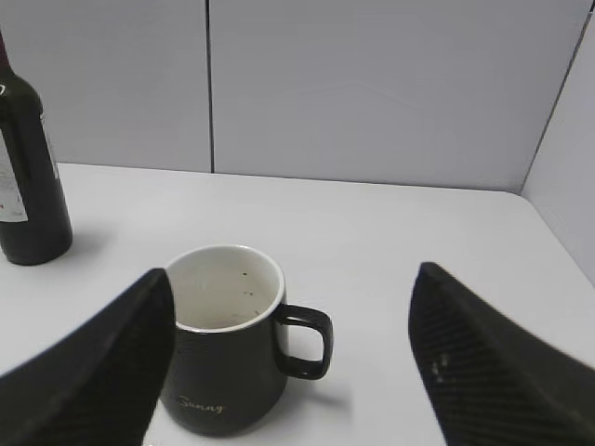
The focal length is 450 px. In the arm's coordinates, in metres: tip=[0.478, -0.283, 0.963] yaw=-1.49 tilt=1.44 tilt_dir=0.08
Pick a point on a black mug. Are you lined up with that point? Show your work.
Black mug: at (228, 345)
Going straight down, the gripper lands: below the picture
Gap right in the picture ≈ -0.033 m
Gap up in the picture ≈ 0.082 m
Picture right, in the arm's axes = (cos(yaw), sin(yaw)) = (cos(-1.49), sin(-1.49)) = (0.081, -0.997)
Picture up, in the arm's axes = (-sin(yaw), cos(yaw)) = (0.997, 0.081)
Move = gap right × picture right + gap up × picture up = -0.033 × (0.081, -0.997) + 0.082 × (0.997, 0.081) = (0.079, 0.040) m
Goal = tip + move = (0.478, -0.283) + (0.079, 0.040) = (0.557, -0.243) m
Length of the move = √(0.079² + 0.040²) = 0.089 m
Lined up (within 0.02 m)? 0.089 ≥ 0.02, so no
